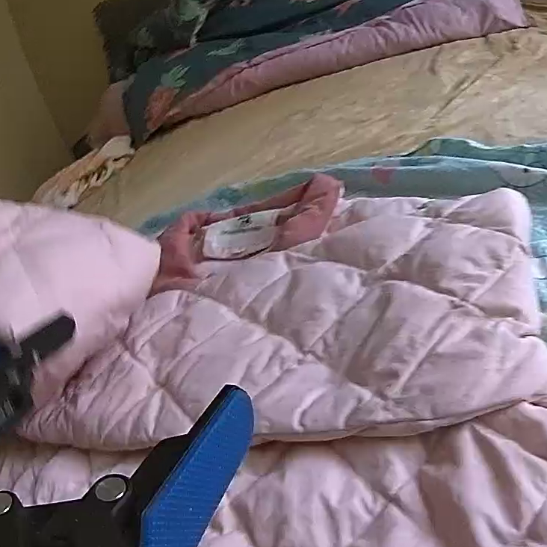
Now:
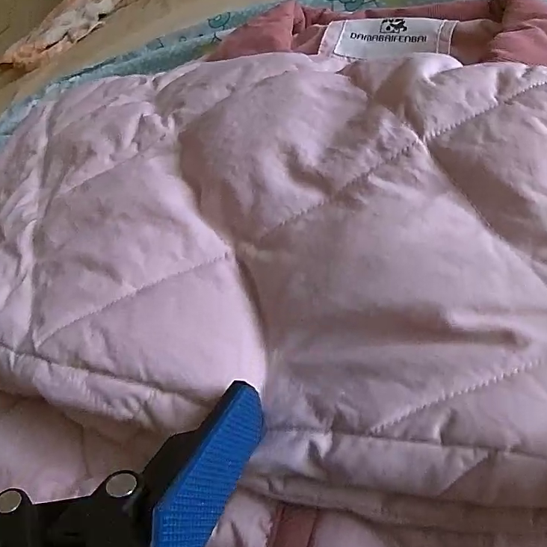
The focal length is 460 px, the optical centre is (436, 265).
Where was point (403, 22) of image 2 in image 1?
[250, 218]
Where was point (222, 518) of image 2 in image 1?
hidden
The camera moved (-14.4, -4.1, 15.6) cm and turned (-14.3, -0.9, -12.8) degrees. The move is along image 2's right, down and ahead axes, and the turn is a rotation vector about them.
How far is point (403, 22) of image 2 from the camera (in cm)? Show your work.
Match in image 1: (250, 218)
Lens distortion: too large to triangulate
Depth by eye ≈ 28.3 cm
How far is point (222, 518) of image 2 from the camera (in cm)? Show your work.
Match in image 1: hidden, so can't triangulate
Depth by eye ≈ 10.6 cm
